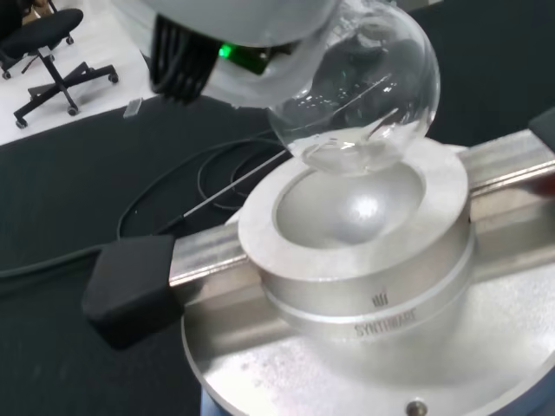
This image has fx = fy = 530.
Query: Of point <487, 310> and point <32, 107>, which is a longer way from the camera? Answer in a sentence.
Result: Looking at point <487, 310> and point <32, 107>, the one further back is point <32, 107>.
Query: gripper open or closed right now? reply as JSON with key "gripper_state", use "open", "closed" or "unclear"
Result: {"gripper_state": "unclear"}
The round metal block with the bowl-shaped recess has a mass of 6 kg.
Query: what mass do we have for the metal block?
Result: The metal block has a mass of 6 kg.
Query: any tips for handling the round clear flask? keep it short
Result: Grip gently, avoid knocking the glass
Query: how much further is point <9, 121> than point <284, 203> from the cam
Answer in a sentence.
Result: Taking point <284, 203> as the reference, point <9, 121> is farther away by 136.2 inches.
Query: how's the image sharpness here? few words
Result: Slightly soft and blurry
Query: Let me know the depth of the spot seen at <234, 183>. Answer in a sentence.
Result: The distance between the lens and the spot seen at <234, 183> is 18.6 inches.
